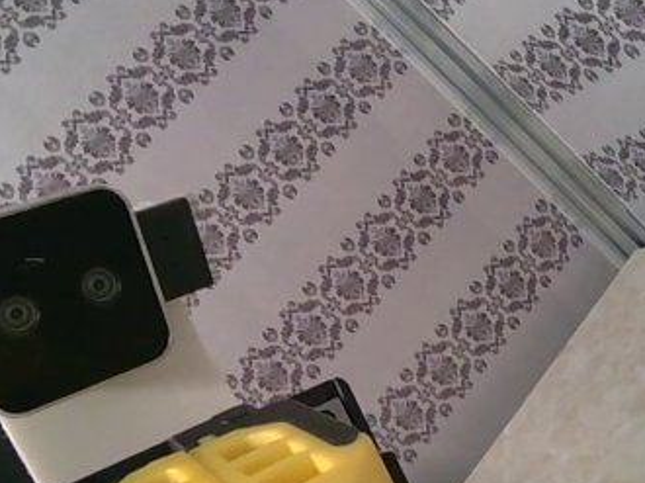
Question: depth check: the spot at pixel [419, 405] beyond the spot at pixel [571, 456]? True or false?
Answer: true

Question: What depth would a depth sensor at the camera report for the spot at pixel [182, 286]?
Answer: about 18.3 centimeters

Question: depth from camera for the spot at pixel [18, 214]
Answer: about 16.6 centimeters

